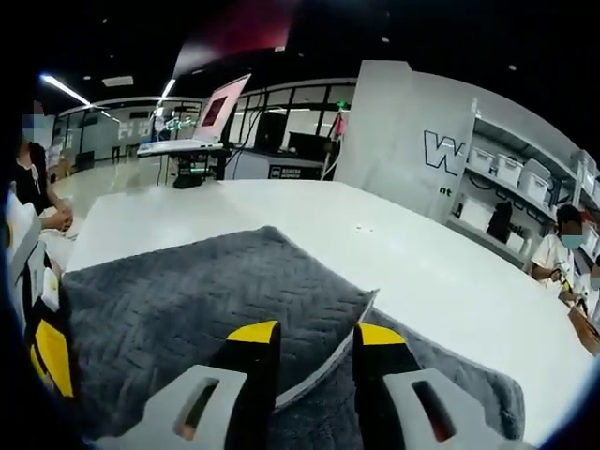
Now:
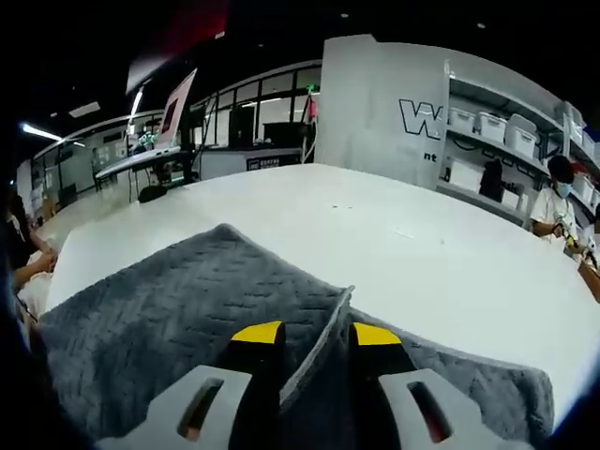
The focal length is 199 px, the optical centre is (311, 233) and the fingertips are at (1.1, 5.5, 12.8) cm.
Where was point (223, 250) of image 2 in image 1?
[272, 248]
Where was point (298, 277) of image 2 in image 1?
[335, 278]
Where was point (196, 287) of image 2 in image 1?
[253, 274]
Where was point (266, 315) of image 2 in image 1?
[313, 302]
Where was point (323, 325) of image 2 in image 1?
[357, 317]
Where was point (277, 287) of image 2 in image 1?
[320, 283]
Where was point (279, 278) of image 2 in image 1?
[321, 277]
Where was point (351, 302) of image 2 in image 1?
[374, 303]
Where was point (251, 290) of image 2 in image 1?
[299, 282]
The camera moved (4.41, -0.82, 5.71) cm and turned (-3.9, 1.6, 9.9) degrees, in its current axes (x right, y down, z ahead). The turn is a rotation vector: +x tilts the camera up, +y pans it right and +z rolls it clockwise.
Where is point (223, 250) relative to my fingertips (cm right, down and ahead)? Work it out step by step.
Same point in image 1: (272, 248)
Lens distortion: too large to triangulate
Depth ≈ 21.8 cm
Right of the camera ≈ -10.4 cm
Down from the camera ≈ 2.0 cm
From the fingertips = (right, down, depth) - fingertips = (-10.4, 2.0, 21.8) - (1.1, 5.5, 12.8) = (-11.5, -3.5, 9.0) cm
Would the fingertips close on that exact spot? no
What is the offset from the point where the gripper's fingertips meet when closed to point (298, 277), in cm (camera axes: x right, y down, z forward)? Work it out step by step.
Same point in image 1: (335, 278)
Lens distortion: small
Without the rotation = (335, 278) rotated by (3.9, -1.6, -9.9) degrees = (335, 260)
Shift in x = 335 - 298 = 37 px
Pixels from centre = 335 - 311 = 24 px
Depth = (focal length * move right - pixels from centre * move ahead) / shift = (199 * 4.41 - 24 * 5.71) / 37 = (877.59 - 137.04) / 37 = 740.55 / 37 = 20.0 cm
Right of the camera = (x - centre x) * depth / focal length = (298 - 311) * 20.0 / 199 = -1.3 cm
Down from the camera = (y - centre y) * depth / focal length = (277 - 233) * 20.0 / 199 = 4.4 cm
From the fingertips = (right, down, depth) - fingertips = (-1.3, 4.4, 20.0) - (1.1, 5.5, 12.8) = (-2.4, -1.1, 7.2) cm
Would the fingertips close on that exact spot? no
